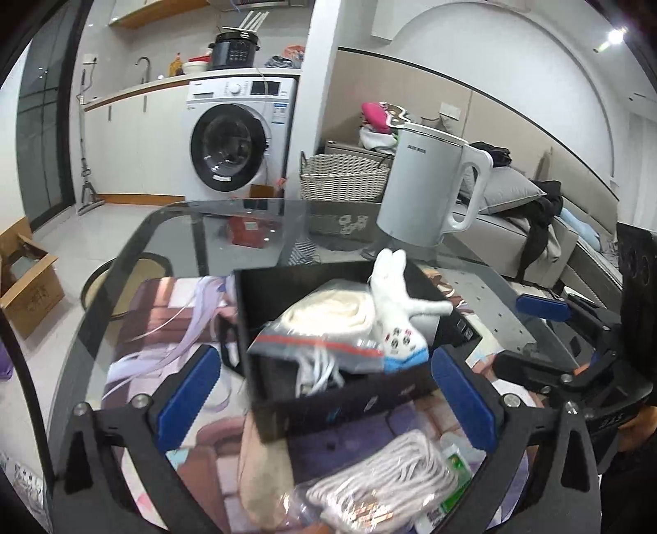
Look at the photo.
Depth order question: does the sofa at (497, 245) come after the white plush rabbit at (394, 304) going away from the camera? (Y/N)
Y.
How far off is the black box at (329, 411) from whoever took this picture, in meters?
The black box at (329, 411) sits about 0.140 meters away.
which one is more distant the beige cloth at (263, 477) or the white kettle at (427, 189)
My answer is the white kettle.
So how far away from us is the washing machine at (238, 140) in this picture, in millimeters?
I'd estimate 1226 millimeters.
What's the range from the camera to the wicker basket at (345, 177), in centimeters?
The camera is 102.1 centimeters from the wicker basket at (345, 177).
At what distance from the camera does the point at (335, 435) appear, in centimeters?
Estimated at 16.6 centimeters.
